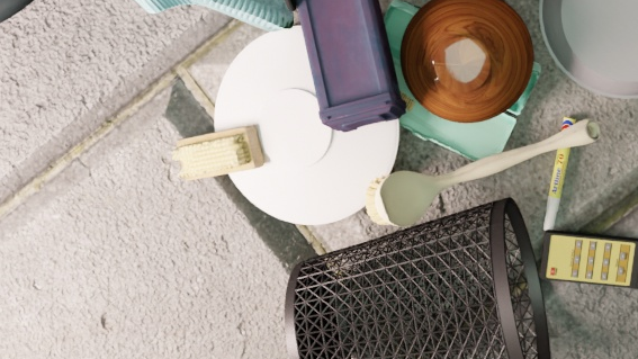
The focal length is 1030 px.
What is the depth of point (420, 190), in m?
1.103
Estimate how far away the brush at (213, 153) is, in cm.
118.0
